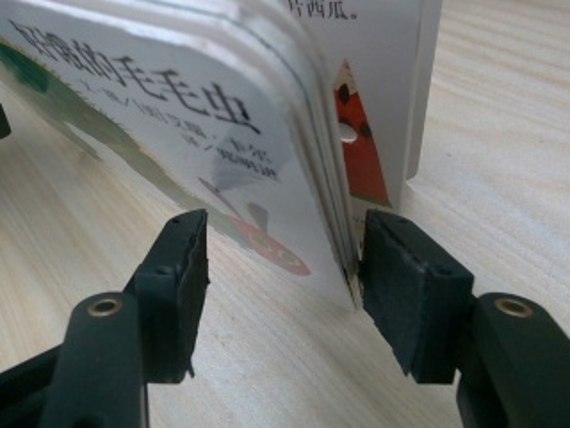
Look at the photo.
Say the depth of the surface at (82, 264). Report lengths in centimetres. 18.5 centimeters
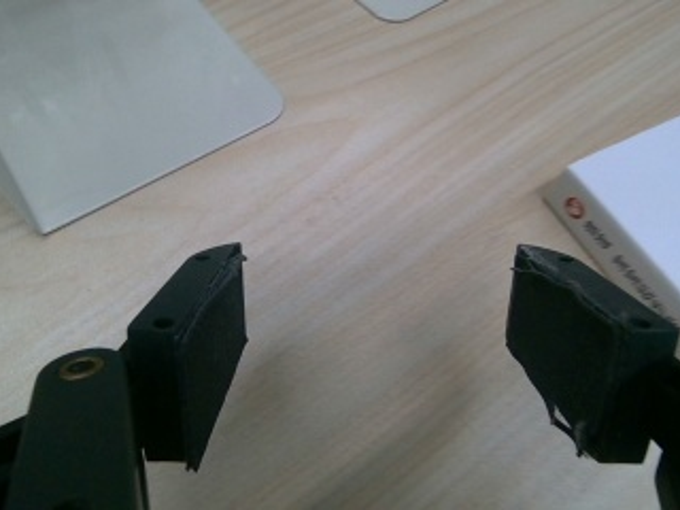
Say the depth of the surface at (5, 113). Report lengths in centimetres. 14.3 centimeters
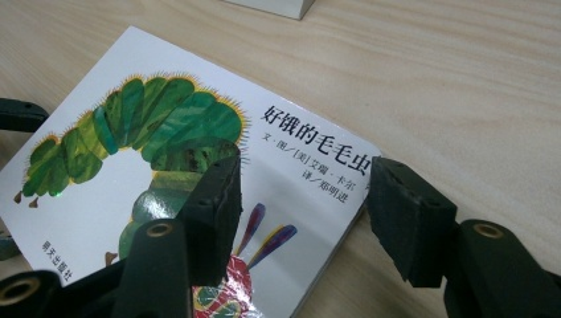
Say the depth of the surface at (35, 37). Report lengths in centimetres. 24.7 centimeters
